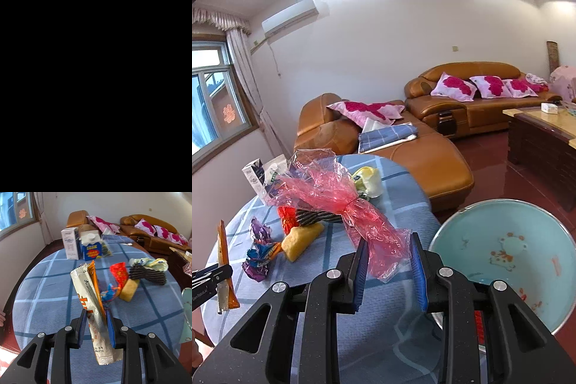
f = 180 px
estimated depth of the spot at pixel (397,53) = 1.982 m.
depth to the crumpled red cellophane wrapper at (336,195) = 0.127 m.
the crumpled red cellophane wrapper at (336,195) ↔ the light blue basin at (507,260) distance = 0.351 m.
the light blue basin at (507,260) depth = 0.286 m.
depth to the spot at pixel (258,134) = 1.952 m.
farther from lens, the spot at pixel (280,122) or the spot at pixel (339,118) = The spot at pixel (280,122).
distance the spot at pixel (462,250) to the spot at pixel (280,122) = 2.843 m.
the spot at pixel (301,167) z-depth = 0.133 m.
